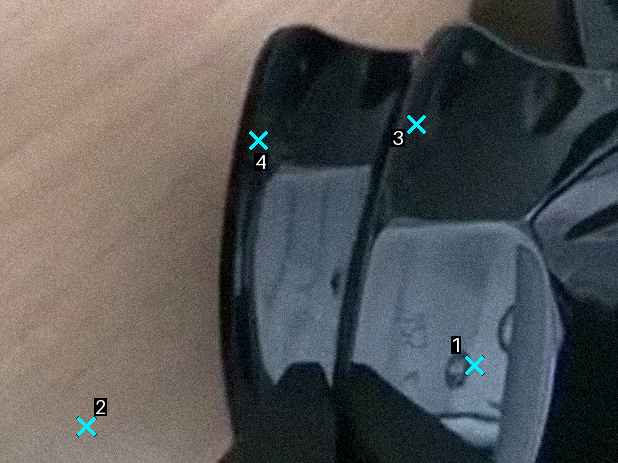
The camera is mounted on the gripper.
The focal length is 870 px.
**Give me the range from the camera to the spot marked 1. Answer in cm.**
13.2

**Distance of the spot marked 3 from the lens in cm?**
12.9

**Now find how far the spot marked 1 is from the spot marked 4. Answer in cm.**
4.8

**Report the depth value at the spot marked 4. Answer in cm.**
13.5

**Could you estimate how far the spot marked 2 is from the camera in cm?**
14.4

